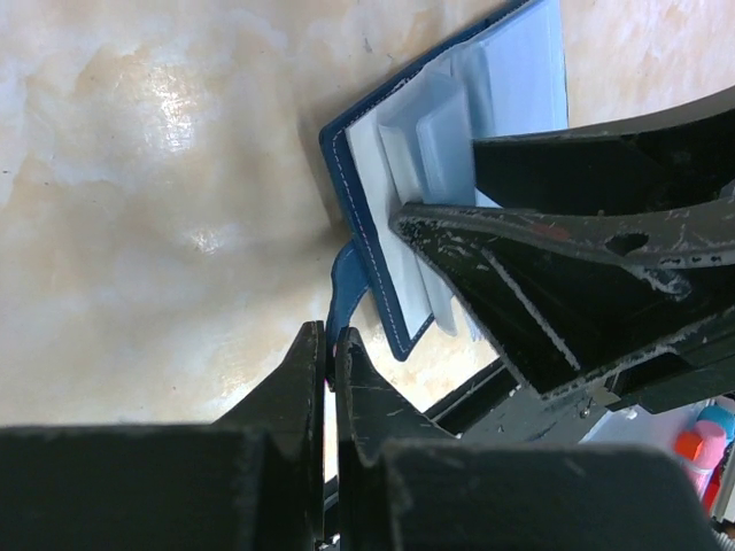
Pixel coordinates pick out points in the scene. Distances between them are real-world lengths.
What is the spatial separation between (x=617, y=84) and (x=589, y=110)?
0.033 meters

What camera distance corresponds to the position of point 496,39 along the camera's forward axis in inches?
7.65

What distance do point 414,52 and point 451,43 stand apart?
1.9 centimetres

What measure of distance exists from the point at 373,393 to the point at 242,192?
0.087m

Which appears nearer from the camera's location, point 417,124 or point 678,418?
point 417,124

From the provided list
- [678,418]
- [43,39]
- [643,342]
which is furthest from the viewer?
[678,418]

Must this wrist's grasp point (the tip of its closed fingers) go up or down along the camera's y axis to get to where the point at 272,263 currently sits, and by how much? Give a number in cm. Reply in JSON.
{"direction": "up", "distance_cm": 2.3}

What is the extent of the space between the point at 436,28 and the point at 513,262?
9.8 cm

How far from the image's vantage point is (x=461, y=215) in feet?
0.526

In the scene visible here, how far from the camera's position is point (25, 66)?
0.345 ft

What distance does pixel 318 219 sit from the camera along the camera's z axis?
177mm

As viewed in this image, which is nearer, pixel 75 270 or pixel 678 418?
pixel 75 270

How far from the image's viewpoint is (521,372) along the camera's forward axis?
0.550 feet

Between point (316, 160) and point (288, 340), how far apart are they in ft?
0.218

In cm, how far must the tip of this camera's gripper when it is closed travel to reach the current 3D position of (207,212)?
5.3

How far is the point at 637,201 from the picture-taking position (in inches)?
6.93

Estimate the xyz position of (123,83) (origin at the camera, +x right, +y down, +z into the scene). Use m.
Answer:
(-0.062, -0.049, 0.120)

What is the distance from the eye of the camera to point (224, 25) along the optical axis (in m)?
0.134

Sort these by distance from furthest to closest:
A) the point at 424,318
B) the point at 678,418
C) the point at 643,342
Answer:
the point at 678,418 → the point at 424,318 → the point at 643,342

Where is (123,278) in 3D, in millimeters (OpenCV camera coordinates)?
(-69, 1, 134)

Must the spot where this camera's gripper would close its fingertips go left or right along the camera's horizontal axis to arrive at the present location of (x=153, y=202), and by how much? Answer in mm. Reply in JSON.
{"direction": "left", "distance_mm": 48}

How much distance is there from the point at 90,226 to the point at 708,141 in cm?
17.8

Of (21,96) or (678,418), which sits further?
(678,418)

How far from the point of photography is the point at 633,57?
12.20 inches

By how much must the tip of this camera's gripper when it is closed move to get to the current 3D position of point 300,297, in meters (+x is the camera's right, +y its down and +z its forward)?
(-0.013, -0.011, 0.033)

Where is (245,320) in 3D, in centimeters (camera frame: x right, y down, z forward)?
(-4.2, 1.5, 16.7)

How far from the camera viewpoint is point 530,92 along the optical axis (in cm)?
21.9
